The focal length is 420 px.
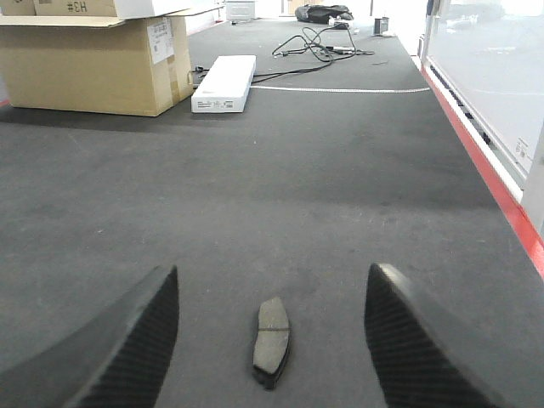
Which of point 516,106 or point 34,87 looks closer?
point 516,106

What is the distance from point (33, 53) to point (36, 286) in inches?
31.73

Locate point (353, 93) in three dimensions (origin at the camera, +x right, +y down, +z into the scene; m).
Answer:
(0.246, -0.298, 1.284)

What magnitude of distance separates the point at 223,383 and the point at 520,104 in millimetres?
692

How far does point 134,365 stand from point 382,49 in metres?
1.999

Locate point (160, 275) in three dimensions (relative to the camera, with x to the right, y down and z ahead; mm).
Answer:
(-28, 22, 107)

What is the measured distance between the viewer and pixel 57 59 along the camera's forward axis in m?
1.087

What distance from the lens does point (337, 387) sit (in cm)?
39.1

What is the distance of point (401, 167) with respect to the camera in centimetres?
81.2

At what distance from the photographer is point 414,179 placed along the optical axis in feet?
2.504

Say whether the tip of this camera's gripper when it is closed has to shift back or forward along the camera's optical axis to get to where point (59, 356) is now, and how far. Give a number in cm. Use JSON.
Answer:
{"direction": "back", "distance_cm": 4.7}

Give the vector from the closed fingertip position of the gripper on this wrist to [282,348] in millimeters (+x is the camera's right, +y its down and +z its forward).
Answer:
(10, 127, 298)

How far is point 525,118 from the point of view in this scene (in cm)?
72.3

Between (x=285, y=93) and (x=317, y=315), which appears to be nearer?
(x=317, y=315)

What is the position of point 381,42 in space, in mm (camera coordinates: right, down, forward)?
(538, -735, 2089)

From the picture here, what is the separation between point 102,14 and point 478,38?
942 mm

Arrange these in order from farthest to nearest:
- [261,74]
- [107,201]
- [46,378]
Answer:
[261,74], [107,201], [46,378]

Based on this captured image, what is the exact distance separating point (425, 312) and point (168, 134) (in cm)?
96.0

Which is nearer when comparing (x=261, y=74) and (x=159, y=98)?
(x=159, y=98)

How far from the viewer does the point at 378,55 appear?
178.0 cm

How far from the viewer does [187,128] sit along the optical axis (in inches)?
40.50

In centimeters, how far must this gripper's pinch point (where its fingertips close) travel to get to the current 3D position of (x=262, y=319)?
35.2

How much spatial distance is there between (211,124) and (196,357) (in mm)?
714

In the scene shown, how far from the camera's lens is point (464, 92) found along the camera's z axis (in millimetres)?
1128

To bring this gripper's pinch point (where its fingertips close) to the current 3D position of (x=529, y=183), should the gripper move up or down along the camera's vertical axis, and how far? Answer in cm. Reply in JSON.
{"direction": "up", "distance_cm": 4.2}

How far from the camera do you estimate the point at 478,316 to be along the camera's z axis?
0.464m

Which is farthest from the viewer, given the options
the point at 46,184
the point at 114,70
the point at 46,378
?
the point at 114,70
